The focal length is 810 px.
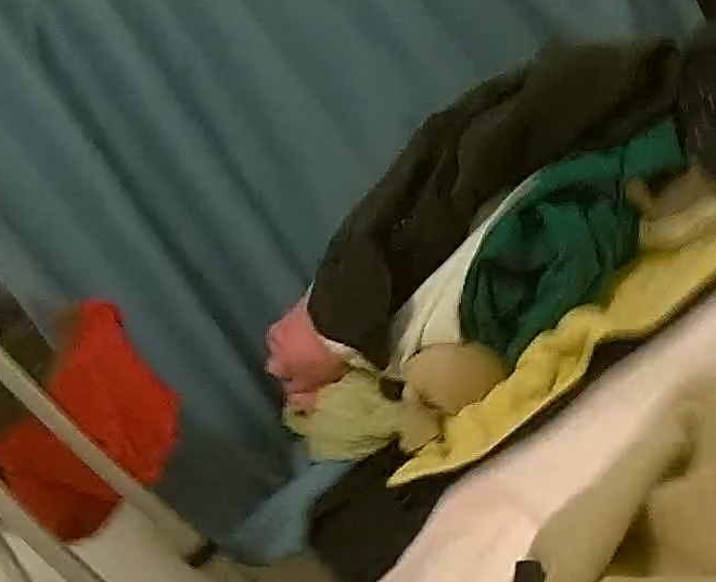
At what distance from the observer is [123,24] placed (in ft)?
3.792

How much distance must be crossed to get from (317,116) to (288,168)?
0.292 feet

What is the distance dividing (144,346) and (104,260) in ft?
0.486

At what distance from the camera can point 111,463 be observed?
92.7cm

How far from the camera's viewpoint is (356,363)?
0.951 metres

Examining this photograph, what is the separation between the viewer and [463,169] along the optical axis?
0.844 metres

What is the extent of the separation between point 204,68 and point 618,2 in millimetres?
648

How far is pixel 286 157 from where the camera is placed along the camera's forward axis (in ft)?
3.993

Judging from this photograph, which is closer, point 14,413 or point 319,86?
point 14,413

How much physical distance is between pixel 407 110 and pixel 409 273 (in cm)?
40.7

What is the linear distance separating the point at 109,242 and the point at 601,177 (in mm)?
758

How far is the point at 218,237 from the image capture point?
1.217 meters

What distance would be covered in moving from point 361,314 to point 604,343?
0.954 feet

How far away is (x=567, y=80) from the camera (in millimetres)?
819

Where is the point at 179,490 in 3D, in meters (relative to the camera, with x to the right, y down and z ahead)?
(-0.294, 0.305, 1.242)

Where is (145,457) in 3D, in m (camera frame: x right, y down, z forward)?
(-0.278, 0.202, 0.997)

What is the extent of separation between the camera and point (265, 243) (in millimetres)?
1218

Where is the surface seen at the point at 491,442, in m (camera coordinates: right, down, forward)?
(0.124, 0.142, 0.739)

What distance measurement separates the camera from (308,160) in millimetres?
1213
